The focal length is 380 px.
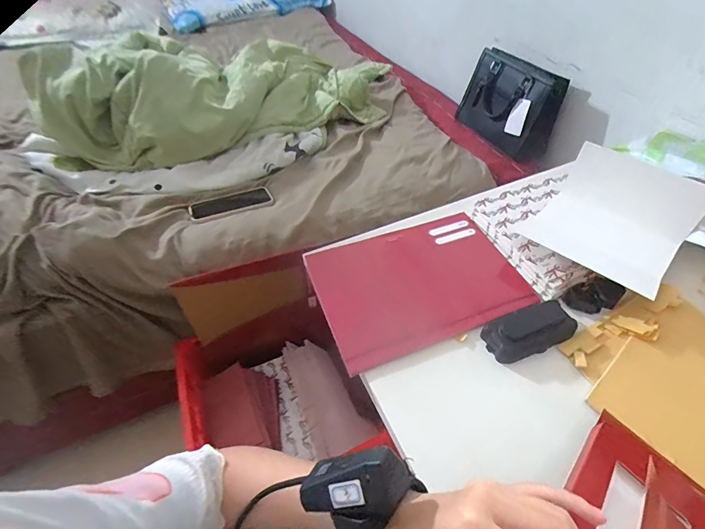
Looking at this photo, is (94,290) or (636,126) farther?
(636,126)

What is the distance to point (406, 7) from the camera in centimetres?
135.3

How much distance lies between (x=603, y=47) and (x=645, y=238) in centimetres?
53.8

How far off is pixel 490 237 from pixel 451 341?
0.631 feet

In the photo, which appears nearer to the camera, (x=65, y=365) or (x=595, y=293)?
(x=595, y=293)

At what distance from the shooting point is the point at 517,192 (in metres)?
0.58

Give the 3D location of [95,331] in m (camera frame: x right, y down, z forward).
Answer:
(-0.448, 0.117, 0.691)

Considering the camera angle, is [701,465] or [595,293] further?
[595,293]

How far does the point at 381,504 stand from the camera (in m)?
0.23

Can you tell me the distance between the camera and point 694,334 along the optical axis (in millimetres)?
410

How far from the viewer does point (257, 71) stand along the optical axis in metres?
0.96

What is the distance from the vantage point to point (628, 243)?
1.625 feet

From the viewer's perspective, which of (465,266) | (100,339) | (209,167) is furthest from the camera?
(209,167)

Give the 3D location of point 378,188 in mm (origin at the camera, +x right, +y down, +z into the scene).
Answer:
(58, -165, 805)

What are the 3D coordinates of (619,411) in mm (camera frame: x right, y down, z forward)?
(274, 151, 372)

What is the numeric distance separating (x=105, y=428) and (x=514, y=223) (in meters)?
0.92

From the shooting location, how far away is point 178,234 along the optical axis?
0.72 metres

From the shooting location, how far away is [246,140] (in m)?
0.90

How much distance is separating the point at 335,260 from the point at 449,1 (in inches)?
43.28

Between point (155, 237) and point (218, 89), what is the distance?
17.11 inches

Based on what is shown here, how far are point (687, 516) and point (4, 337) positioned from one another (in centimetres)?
90.0

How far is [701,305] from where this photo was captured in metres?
0.46

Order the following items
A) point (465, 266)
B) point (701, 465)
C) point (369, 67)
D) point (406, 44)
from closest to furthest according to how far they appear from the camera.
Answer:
point (701, 465) < point (465, 266) < point (369, 67) < point (406, 44)
